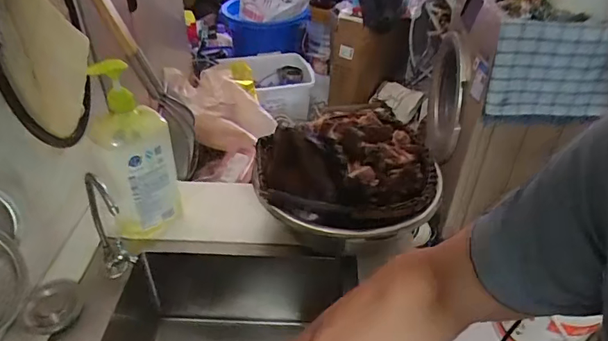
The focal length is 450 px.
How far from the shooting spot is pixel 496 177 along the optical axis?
4.936 feet

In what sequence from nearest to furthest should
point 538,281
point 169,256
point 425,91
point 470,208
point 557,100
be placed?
point 538,281 → point 169,256 → point 557,100 → point 470,208 → point 425,91

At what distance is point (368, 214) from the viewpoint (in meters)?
0.649

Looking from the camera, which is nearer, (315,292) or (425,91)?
(315,292)

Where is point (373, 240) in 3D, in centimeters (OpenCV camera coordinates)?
(9.9, 10.0, 64.0)

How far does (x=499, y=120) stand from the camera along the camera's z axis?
4.528 feet

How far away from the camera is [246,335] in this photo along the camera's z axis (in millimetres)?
827

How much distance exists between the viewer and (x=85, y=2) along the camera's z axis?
723 mm

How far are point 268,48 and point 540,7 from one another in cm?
152.5

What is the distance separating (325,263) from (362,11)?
5.047 ft

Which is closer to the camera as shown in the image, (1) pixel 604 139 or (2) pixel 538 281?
(1) pixel 604 139

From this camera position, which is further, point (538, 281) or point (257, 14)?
point (257, 14)

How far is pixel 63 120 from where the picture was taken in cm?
63.9

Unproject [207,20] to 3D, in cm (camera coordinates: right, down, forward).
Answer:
(-53.1, -82.5, 246.2)

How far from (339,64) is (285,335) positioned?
162.0cm

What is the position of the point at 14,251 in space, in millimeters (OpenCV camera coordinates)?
(-311, 87, 482)

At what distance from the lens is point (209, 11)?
2.462m

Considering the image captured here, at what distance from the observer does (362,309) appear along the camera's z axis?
0.407 m

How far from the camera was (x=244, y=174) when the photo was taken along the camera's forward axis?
46.29 inches

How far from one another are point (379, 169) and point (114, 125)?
0.421 m

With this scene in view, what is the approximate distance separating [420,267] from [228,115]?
1.219 m

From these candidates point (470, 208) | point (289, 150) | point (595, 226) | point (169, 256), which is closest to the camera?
point (595, 226)

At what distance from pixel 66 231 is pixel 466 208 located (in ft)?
4.151
